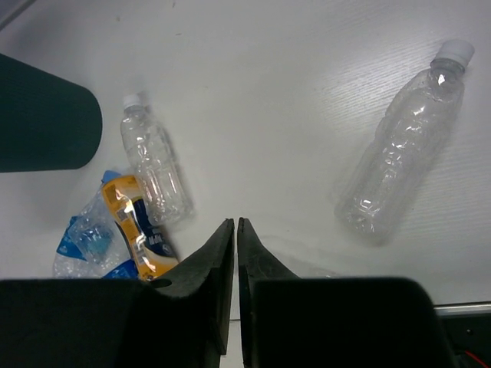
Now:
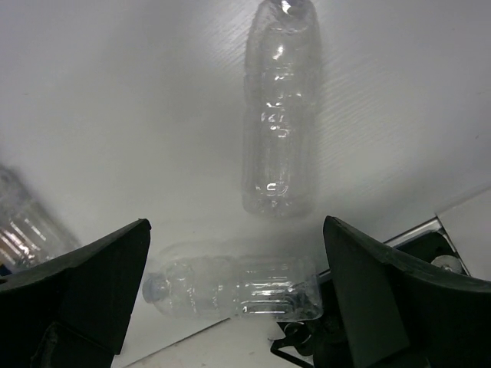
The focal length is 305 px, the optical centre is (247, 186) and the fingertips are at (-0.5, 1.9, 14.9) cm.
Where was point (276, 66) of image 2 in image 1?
[413, 118]
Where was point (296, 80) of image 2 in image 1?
[422, 136]
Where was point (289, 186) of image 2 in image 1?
[380, 212]
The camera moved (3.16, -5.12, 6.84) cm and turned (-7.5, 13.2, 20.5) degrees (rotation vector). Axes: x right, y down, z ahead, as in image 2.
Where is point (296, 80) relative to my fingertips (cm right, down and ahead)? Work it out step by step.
In image 1: (422, 136)
Lens distortion: small, but the shift is too small to rely on once the turn is undone
Depth by eye ≈ 28.6 cm
Right of the camera = (x - centre x) × depth / focal length = (296 - 247) × 28.6 / 305 = 4.6 cm
Down from the camera = (y - centre y) × depth / focal length = (80 - 186) × 28.6 / 305 = -9.9 cm
Offset = (right, down, depth) - fingertips = (4.6, -9.9, 28.6) - (-0.5, 1.9, 14.9) = (5.1, -11.8, 13.7) cm
Between the fingers? no
